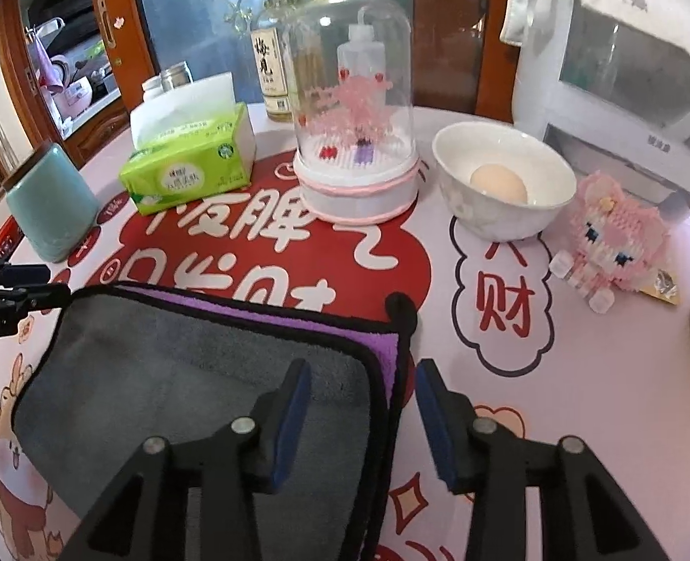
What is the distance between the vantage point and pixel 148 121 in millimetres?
245

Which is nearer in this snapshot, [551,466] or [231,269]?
[551,466]

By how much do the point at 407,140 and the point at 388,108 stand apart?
0.04 metres

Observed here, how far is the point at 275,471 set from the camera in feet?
0.22

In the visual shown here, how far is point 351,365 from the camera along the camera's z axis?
16.2 cm

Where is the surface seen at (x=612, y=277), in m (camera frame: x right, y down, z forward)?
(0.190, -0.003, 0.159)

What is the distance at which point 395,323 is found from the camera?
0.597 ft

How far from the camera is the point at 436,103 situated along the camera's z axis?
0.41m

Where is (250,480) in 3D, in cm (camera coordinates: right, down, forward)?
(-2.5, 5.1, 6.5)

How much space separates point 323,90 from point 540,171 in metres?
0.18

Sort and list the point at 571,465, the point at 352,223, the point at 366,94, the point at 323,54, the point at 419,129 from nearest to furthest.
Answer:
the point at 571,465 < the point at 323,54 < the point at 366,94 < the point at 352,223 < the point at 419,129

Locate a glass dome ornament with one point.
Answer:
[355, 140]

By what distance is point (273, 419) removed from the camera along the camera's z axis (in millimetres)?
82

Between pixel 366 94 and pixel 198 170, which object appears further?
pixel 198 170

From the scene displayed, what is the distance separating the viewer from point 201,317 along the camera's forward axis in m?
0.19

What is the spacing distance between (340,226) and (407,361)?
12.5cm

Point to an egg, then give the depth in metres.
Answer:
[502,186], 0.193 metres

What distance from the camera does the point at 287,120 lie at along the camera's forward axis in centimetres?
37.9
